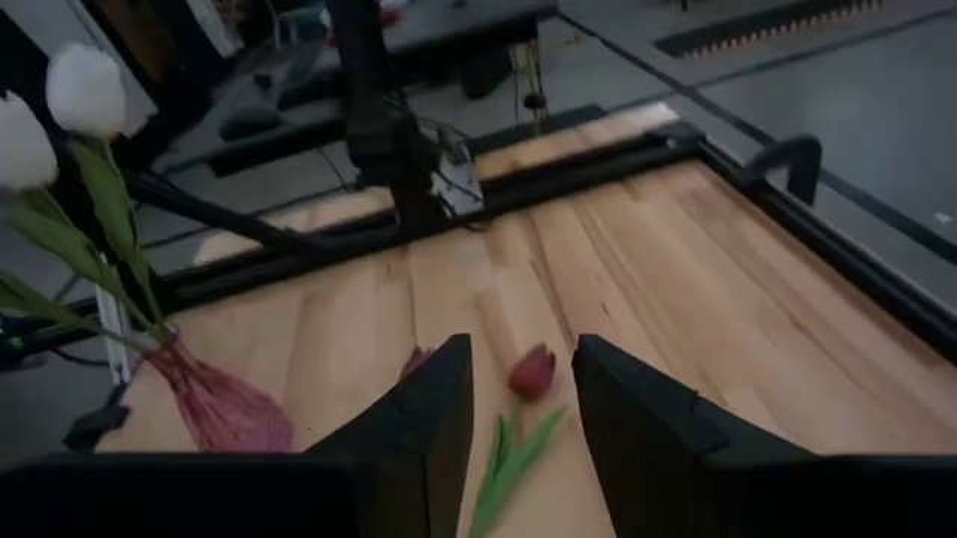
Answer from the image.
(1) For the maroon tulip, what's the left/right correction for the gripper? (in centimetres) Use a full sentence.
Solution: The off-center distance of the maroon tulip from the gripper centerline is 2.8 cm right.
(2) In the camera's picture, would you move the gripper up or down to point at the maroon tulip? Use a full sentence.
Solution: In the camera picture, the vertical way to aim at the maroon tulip is down.
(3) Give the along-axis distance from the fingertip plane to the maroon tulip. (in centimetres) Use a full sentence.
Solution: Along the gripper's pointing direction, the maroon tulip lies ahead of the fingertips by 23.9 cm.
